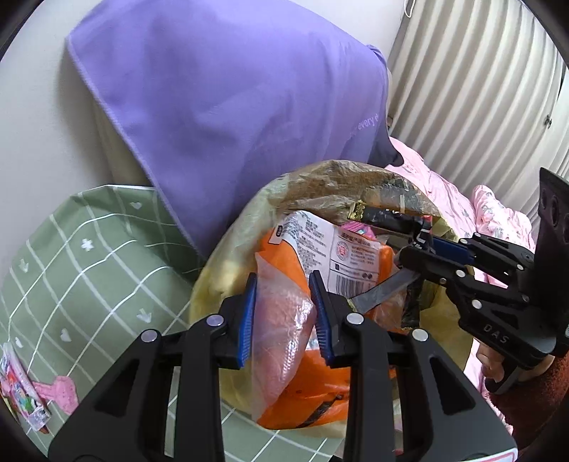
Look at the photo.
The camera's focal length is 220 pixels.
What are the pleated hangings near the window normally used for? They are normally used to cover a window and block light or give privacy.
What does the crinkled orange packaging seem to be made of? It seems to be made of thin, flexible plastic.
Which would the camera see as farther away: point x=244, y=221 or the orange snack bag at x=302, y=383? point x=244, y=221
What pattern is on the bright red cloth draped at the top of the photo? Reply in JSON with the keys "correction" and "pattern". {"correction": "The cloth draped at the top is purple, not bright red.", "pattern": "mostly plain"}
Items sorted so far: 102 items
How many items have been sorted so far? 102 items
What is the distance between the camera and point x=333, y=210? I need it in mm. 177
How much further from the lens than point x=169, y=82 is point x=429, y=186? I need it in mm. 911
